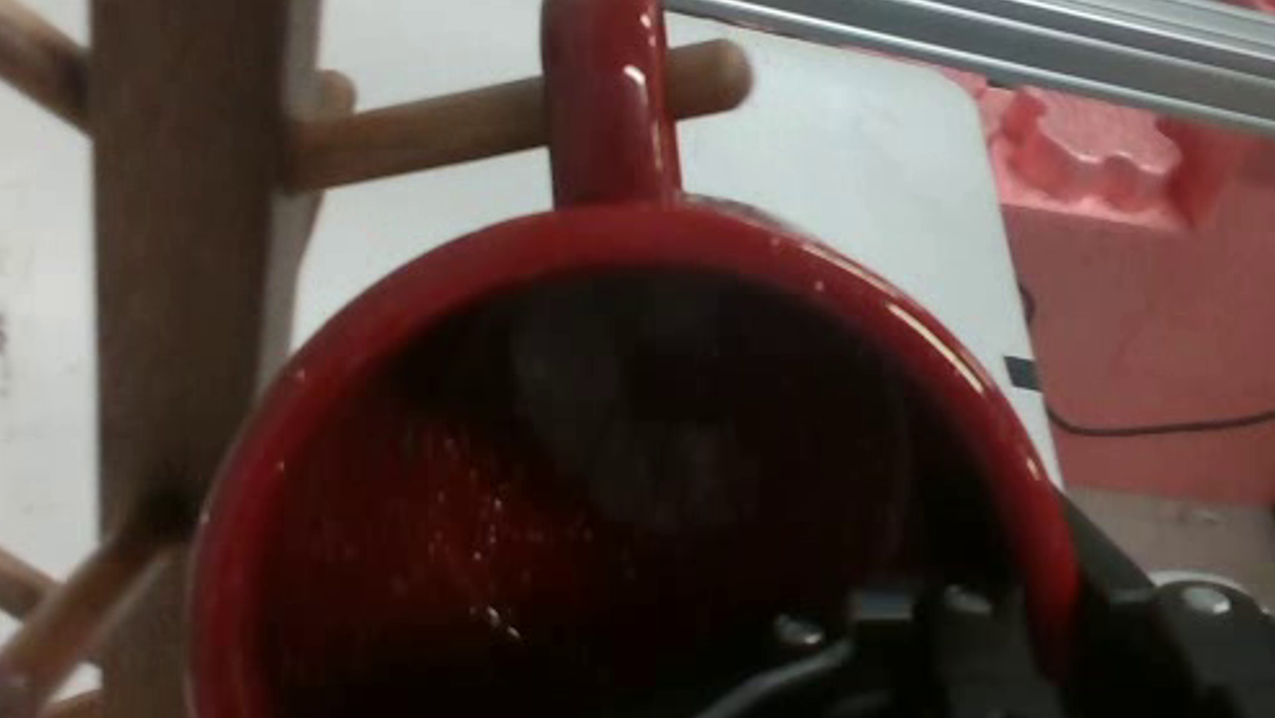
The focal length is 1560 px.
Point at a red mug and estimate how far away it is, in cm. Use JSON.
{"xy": [631, 427], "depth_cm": 19.8}
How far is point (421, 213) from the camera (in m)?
0.612
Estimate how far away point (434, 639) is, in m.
0.189
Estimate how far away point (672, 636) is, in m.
0.202
